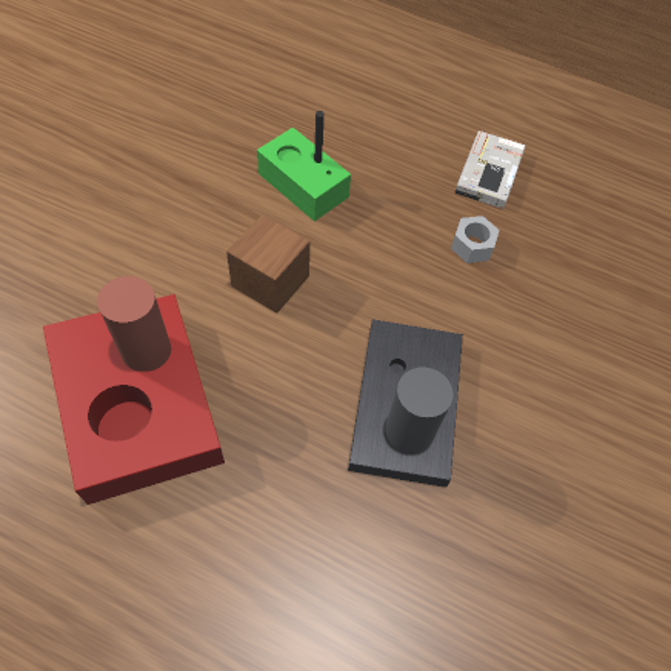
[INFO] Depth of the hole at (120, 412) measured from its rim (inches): 1.0
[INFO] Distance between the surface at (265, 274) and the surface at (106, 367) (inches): 4.8
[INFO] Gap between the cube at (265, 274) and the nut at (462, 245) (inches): 4.7
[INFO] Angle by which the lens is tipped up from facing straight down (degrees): 32
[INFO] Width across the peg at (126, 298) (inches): 1.3
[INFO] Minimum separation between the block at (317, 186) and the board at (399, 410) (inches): 4.3
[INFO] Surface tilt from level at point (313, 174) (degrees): 0
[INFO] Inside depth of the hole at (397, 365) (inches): 0.3
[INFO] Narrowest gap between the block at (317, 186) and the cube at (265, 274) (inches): 1.9
